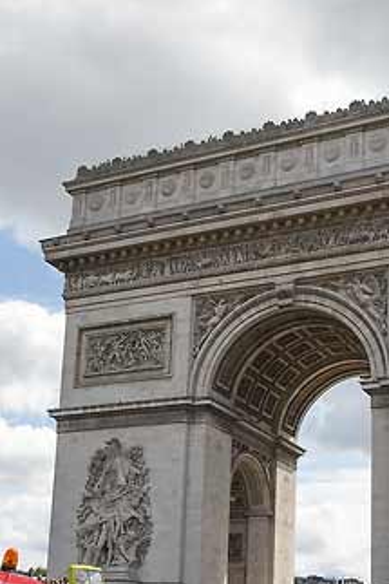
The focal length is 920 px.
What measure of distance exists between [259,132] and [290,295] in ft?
19.1

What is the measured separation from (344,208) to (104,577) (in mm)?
13153

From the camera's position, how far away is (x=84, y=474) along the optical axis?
2915 cm

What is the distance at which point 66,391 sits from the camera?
3090 centimetres

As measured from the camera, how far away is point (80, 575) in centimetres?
2389

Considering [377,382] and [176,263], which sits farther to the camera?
[176,263]

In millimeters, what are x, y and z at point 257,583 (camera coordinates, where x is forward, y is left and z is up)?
(31449, -2258, -10284)

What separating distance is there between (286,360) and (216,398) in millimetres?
4531

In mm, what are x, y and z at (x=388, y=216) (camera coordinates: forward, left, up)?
(27537, -5642, 2142)

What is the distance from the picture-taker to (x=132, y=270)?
31552 mm

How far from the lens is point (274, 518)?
3242 cm

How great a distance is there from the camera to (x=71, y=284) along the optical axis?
107 ft

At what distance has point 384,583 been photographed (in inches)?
924

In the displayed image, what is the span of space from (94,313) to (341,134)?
9837 millimetres

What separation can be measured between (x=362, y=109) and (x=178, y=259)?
7354mm

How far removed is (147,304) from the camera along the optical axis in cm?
3066

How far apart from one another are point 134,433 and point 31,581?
2243 cm

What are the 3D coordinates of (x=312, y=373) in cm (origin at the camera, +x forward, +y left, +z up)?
(3387, -434, -301)

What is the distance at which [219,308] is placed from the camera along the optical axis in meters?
29.5
